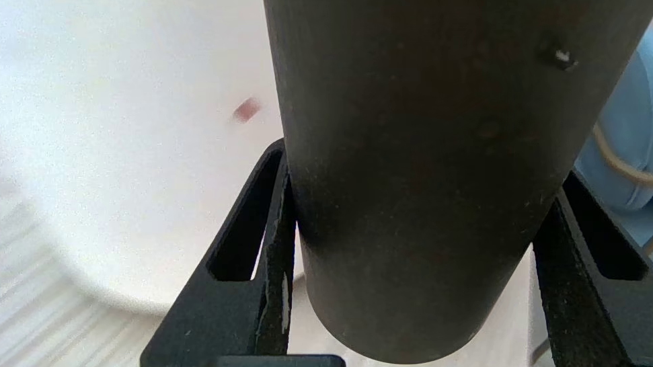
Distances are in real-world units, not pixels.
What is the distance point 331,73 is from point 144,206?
20.0 centimetres

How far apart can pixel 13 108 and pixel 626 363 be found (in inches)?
10.40

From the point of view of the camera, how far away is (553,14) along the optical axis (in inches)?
2.11

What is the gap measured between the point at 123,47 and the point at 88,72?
0.022m

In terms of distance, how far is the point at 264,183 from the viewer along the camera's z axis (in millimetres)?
120

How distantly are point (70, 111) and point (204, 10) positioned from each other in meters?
0.083

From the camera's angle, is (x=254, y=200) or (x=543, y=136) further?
(x=254, y=200)

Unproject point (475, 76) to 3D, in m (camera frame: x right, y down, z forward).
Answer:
(0.021, -0.015, 0.061)

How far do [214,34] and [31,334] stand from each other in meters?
0.230

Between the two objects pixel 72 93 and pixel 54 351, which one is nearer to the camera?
pixel 72 93

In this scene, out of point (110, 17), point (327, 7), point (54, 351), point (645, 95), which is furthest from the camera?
point (645, 95)

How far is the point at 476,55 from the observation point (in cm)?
5.9

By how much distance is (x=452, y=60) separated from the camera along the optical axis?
0.060m

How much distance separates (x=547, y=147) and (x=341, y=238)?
48 mm

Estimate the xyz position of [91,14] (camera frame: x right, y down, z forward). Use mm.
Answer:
(-92, -66, 178)

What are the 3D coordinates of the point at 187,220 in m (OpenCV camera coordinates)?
(-0.075, 0.020, 0.248)

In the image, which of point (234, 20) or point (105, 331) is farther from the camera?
point (105, 331)

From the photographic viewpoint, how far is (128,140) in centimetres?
21.6

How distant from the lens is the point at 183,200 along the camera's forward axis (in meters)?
0.239

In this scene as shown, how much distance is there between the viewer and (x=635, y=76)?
1.985 ft

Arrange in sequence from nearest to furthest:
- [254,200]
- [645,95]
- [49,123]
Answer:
[254,200] < [49,123] < [645,95]

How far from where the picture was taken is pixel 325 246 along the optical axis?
108mm

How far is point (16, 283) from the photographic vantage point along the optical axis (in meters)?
0.324
